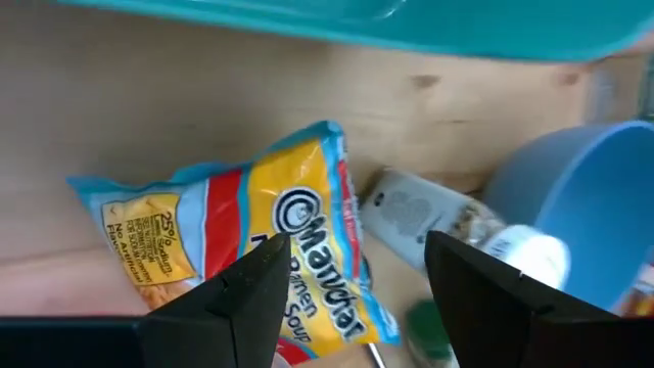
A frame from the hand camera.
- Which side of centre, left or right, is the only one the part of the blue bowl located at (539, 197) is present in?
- Right
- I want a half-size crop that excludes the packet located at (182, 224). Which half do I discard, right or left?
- Left
